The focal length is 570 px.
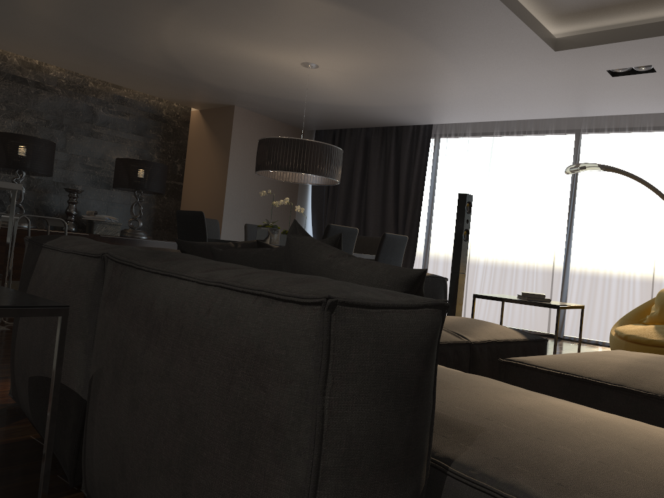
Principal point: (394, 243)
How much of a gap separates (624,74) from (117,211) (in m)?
6.00

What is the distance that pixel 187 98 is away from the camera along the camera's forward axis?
23.7ft

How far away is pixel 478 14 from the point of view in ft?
13.1

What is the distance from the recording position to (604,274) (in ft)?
21.4

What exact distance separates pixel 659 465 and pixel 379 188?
7096mm

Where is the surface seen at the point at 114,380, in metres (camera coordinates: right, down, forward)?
(-0.64, 0.31, 1.30)

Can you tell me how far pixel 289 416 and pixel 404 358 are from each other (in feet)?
0.63

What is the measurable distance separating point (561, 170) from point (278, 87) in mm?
3421

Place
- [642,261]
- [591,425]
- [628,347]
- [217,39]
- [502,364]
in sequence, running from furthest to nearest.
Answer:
[642,261]
[217,39]
[628,347]
[502,364]
[591,425]

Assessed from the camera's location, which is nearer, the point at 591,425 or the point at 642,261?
the point at 591,425

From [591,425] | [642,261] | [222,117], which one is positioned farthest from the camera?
[222,117]

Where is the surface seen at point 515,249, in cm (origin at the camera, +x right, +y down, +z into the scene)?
(150, 7, 709)

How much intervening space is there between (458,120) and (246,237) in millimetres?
2896

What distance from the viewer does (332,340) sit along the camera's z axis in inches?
32.6

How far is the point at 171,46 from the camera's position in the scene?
5.29 meters

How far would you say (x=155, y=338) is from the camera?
1.20 meters

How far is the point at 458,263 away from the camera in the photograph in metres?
4.13

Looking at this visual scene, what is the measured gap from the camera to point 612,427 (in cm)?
126

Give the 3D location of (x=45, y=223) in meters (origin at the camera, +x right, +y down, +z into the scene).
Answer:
(-3.99, -0.23, 6.51)

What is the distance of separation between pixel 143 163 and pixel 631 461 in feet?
22.3

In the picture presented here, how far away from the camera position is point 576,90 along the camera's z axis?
5.40 meters

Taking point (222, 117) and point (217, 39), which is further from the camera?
point (222, 117)

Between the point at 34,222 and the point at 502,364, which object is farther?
the point at 34,222
